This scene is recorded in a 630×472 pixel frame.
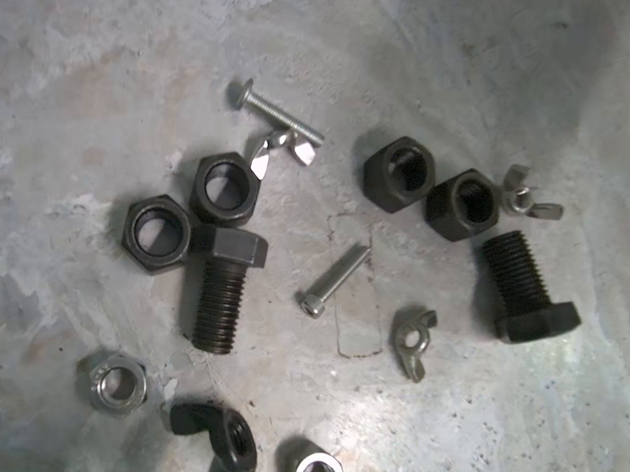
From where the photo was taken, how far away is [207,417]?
122 mm

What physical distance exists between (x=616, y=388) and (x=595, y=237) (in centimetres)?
6.4

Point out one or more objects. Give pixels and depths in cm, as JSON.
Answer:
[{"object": "stubby black bolt", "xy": [220, 291], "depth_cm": 12.5}, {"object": "black wing nut", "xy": [234, 441], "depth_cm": 12.4}]

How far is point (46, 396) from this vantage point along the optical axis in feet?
0.37

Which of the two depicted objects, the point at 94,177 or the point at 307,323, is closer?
the point at 94,177

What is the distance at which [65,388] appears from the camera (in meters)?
0.12

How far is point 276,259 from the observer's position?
6.03 inches

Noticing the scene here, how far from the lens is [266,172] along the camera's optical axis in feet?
0.52

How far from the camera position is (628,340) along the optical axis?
0.682 ft

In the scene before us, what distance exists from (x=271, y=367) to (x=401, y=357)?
54 millimetres

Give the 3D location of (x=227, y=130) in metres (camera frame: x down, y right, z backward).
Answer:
(-0.038, -0.035, -0.153)

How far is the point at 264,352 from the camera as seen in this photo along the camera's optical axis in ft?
0.48

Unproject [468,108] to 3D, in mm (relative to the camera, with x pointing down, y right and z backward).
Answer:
(-51, 63, -196)

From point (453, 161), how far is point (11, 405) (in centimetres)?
19.7

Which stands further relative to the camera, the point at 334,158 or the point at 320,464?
the point at 334,158

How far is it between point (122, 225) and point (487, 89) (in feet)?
0.55

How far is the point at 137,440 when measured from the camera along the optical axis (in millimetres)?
124

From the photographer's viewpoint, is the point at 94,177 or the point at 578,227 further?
the point at 578,227
